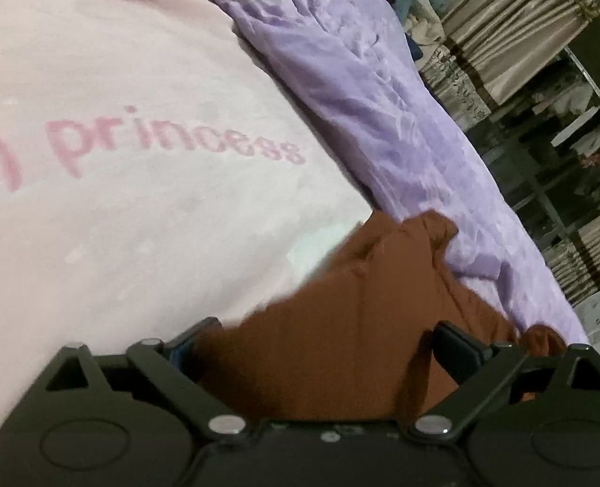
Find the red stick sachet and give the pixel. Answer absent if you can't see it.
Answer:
absent
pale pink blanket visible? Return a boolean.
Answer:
true
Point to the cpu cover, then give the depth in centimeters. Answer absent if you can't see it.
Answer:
absent
